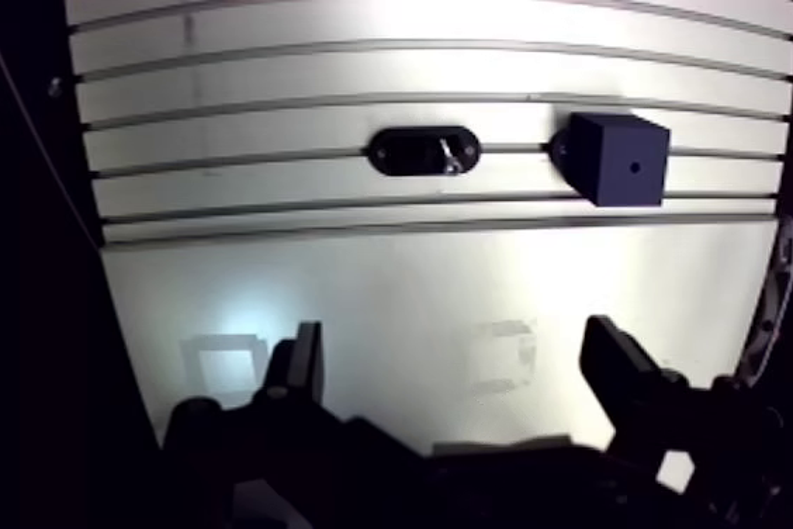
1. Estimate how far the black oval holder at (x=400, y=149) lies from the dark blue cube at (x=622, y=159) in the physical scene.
Around 8.0in.
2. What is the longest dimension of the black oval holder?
Around 4.3in.
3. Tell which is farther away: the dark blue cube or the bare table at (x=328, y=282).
The bare table.
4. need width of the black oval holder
Around 1.8in.
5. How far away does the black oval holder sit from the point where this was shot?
Around 18.9in.
